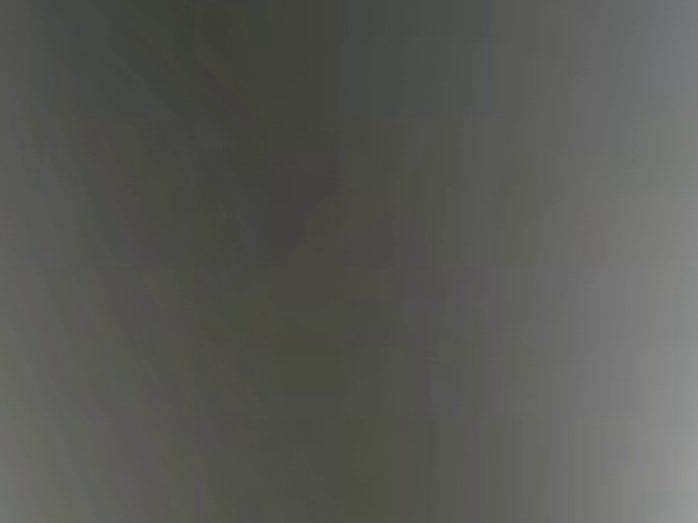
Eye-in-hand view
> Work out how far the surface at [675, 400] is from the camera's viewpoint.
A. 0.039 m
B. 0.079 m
B
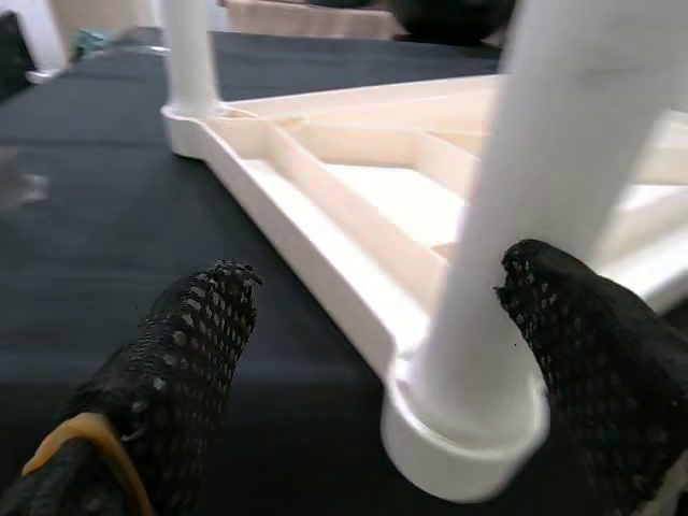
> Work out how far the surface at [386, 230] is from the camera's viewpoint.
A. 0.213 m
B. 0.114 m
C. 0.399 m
A
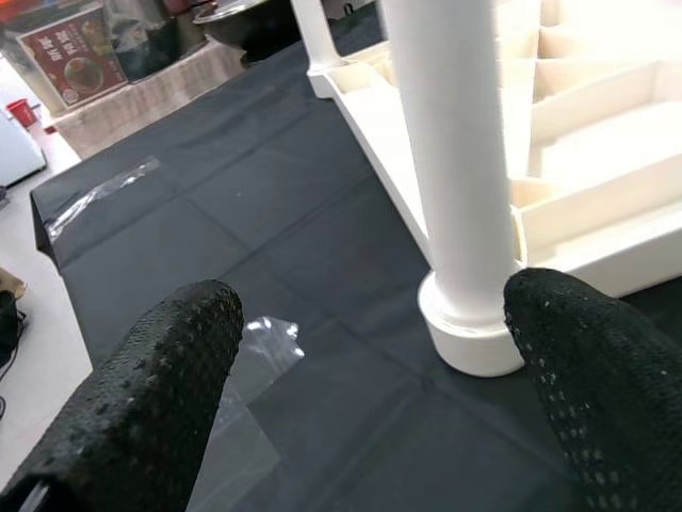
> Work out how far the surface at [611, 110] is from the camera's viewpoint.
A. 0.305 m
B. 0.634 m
A
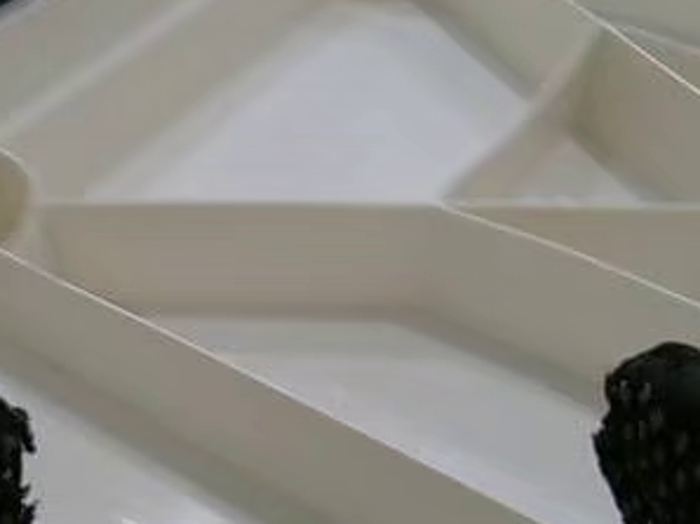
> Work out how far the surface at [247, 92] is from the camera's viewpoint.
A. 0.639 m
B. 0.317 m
B
